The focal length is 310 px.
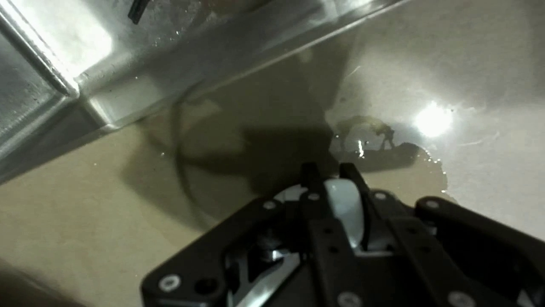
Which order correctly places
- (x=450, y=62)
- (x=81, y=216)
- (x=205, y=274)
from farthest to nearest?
(x=81, y=216)
(x=450, y=62)
(x=205, y=274)

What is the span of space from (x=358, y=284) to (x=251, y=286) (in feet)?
0.160

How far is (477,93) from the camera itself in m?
0.161

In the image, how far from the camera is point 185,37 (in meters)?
0.316

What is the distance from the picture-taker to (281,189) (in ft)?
0.654

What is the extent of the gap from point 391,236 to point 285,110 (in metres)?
0.092

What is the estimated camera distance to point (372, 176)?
0.192 meters

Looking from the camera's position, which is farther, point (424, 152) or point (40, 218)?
point (40, 218)

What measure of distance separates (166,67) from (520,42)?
0.276m

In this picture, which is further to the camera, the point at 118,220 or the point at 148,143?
the point at 118,220

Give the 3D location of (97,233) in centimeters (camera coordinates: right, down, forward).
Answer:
(-12.8, 5.7, 22.6)

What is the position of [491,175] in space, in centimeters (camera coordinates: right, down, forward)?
(13.2, 1.3, 18.9)

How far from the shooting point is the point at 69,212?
0.705 ft

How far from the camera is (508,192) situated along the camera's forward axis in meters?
0.196

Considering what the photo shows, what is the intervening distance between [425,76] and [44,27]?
36.2 centimetres

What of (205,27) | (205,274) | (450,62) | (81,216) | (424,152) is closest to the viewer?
(205,274)

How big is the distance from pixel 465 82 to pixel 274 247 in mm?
126

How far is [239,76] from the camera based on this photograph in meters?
0.160

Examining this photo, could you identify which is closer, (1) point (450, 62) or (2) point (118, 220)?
(1) point (450, 62)

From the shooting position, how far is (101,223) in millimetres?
220

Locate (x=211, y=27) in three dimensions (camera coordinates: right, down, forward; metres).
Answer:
(-0.062, -0.125, 0.309)

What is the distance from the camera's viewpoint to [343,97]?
164mm

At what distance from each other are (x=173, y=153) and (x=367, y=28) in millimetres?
125
